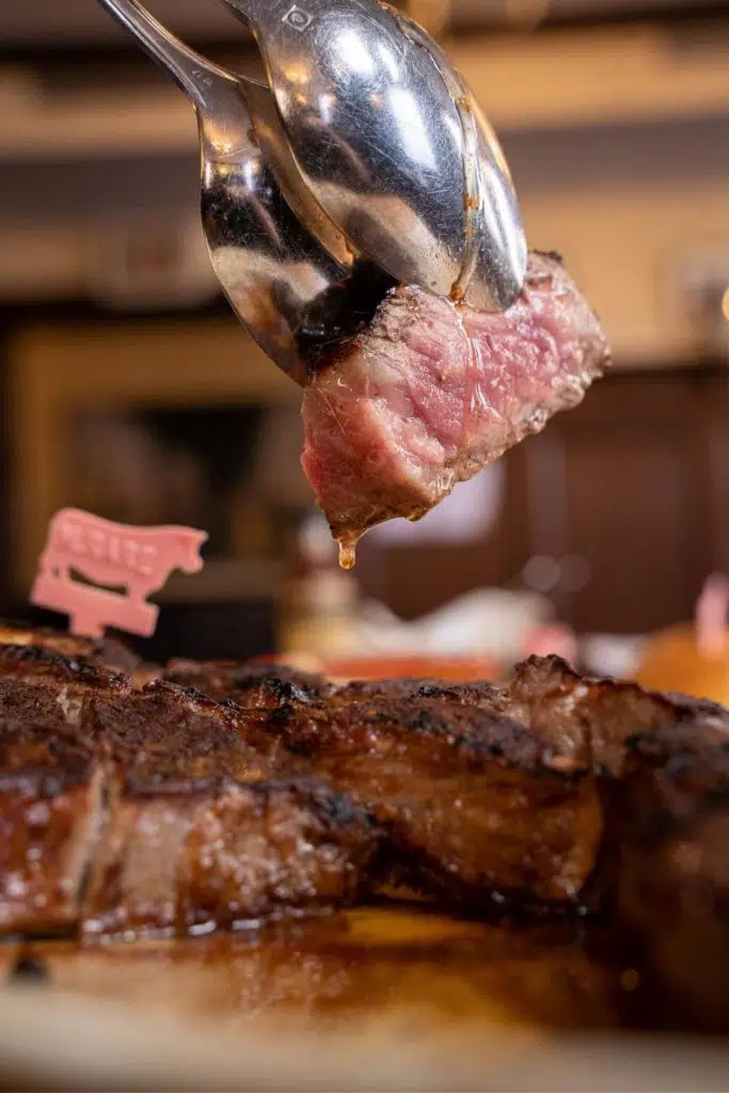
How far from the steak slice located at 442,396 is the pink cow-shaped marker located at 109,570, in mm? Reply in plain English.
Roughly 101 millimeters in a straight line.

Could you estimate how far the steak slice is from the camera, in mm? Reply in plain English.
I'd estimate 306 millimeters.

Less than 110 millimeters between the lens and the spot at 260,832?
No

